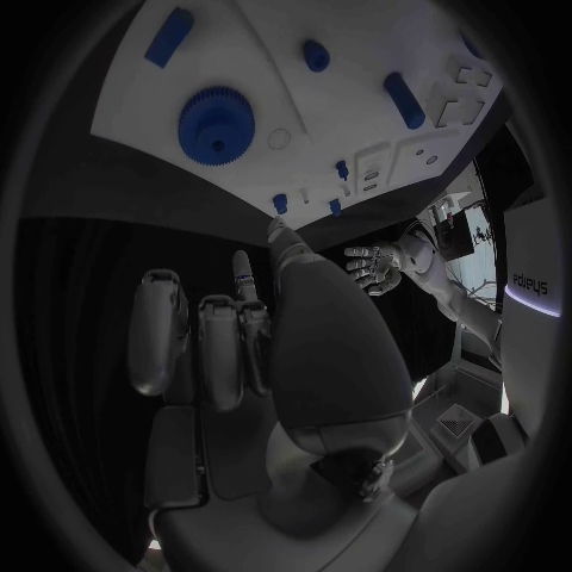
Q1. depth from camera for the point at <414, 294>
Use mm. Answer in a sentence.
A1. The camera is separated from the point at <414, 294> by 1039 mm.

Q2. distance from the point at <182, 128> to the point at <408, 352> in mm? Answer in a sentence.
A2. A straight line from the point at <182, 128> to the point at <408, 352> would be 1506 mm long.

Q3. Based on this photo, what's the distance between the point at <350, 150> and the point at <405, 283> in mm? Answer in a sentence.
A3. The direct distance between the point at <350, 150> and the point at <405, 283> works out to 1246 mm.

Q4. Report the depth value at the point at <408, 352>. Use mm. Answer in a sentence.
A4. The camera is separated from the point at <408, 352> by 1002 mm.

